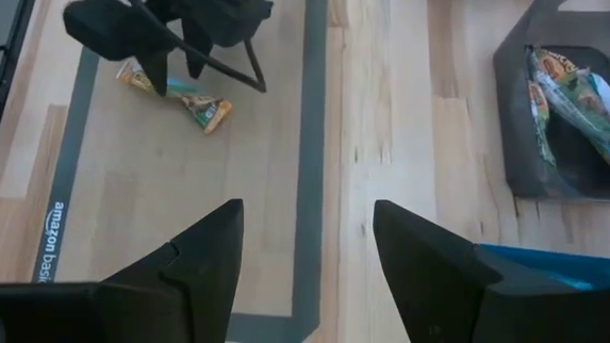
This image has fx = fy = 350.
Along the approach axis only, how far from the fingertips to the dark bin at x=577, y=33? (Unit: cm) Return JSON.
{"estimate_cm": 29.3}
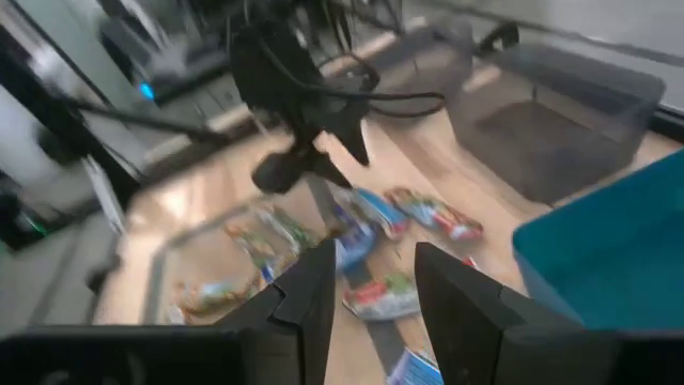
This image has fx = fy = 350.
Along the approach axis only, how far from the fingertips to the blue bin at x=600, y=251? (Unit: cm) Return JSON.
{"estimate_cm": 16.9}
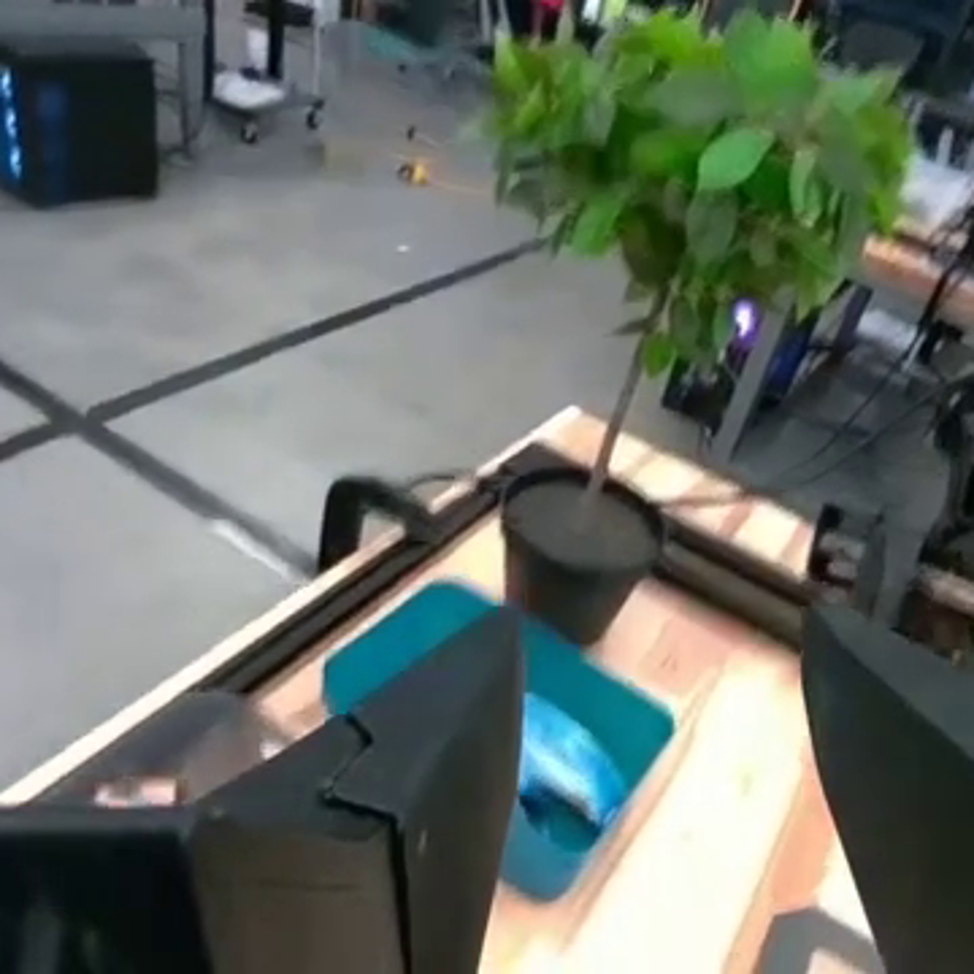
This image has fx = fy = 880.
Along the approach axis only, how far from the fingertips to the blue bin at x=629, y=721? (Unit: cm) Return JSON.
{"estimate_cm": 36.3}
